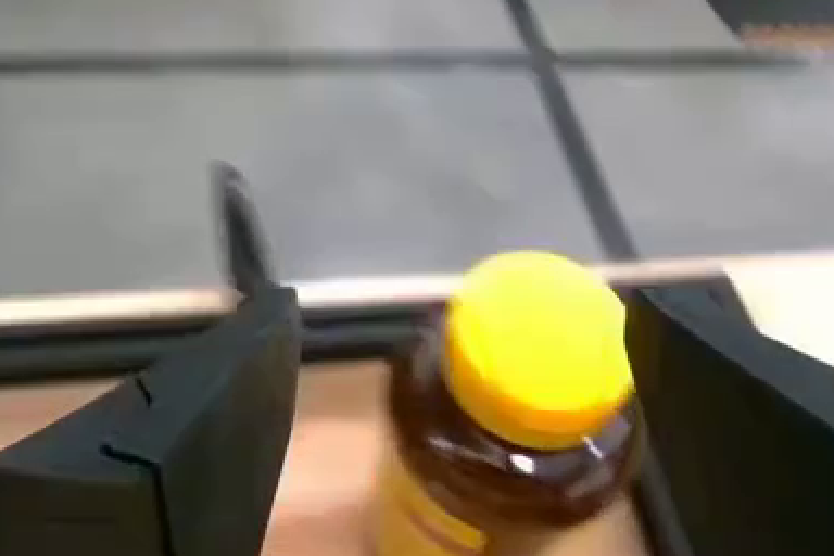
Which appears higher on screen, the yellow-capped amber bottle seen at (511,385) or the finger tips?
The finger tips are higher in the shot.
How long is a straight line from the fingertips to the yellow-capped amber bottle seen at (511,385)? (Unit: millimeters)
45 mm from the fingertips.
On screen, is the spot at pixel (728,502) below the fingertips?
Yes.
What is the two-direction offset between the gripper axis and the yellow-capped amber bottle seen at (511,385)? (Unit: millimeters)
Go 11 mm right and 33 mm down.
